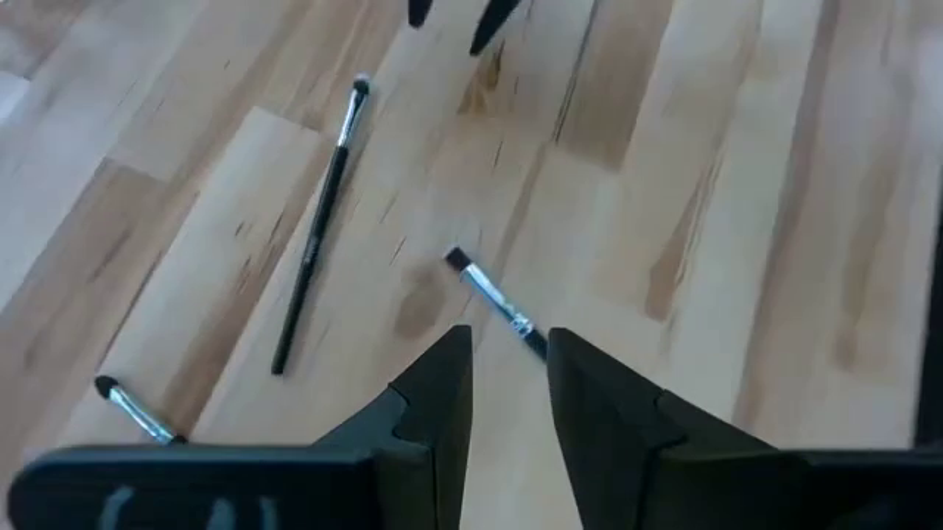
Input: does the gripper's pointing line pass within 2 inches of the thin dark makeup pencil at 361,86
Output: No
Input: How far in the gripper's pointing direction does the thin dark makeup pencil at 361,86 lie beyond the fingertips?
Output: 5.8 inches
